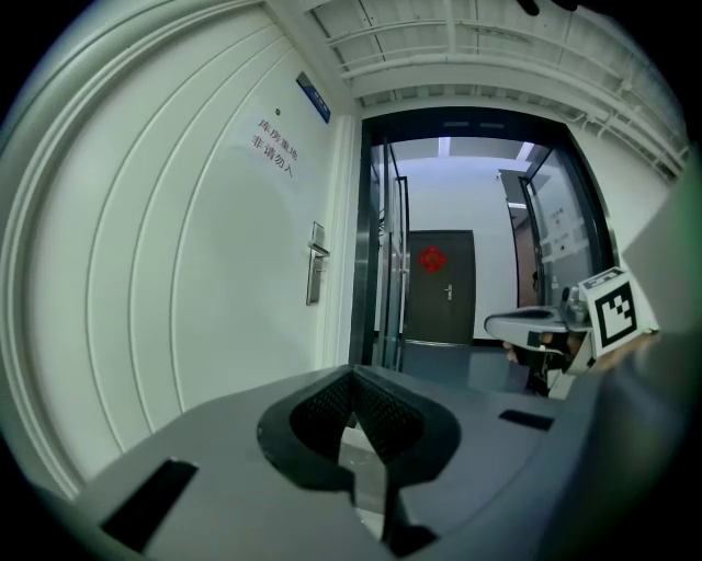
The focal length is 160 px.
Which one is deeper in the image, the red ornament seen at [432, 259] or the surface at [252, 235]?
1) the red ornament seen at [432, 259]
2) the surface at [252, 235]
1)
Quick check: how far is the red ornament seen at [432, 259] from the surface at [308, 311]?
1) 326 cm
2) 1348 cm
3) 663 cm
1)
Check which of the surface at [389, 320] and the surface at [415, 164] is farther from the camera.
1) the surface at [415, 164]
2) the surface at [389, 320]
1)
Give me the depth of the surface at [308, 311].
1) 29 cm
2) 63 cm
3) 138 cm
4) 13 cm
2)
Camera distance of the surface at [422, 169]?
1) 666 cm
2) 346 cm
2)
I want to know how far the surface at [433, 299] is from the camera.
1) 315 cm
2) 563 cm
1)
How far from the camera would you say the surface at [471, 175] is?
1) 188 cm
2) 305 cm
2)
